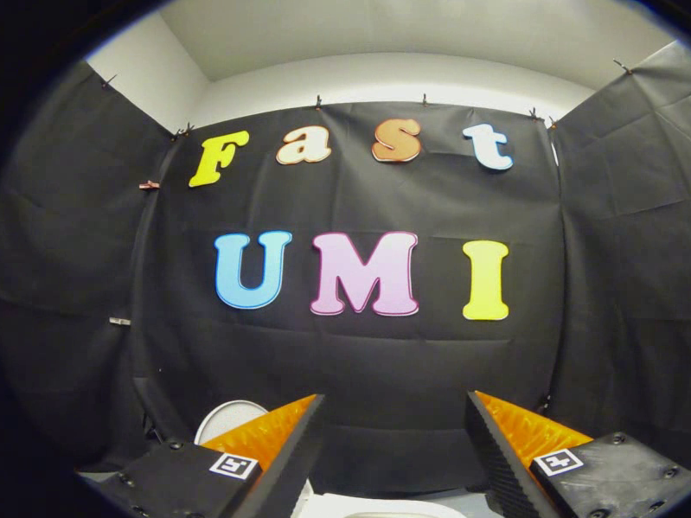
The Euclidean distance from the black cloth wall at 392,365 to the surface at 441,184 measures 29.2 inches.
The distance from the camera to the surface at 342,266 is 36.2 inches.
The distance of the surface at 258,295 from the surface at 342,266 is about 12.4 inches.
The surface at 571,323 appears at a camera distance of 28.7 inches.
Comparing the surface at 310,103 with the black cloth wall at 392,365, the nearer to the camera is the black cloth wall at 392,365.
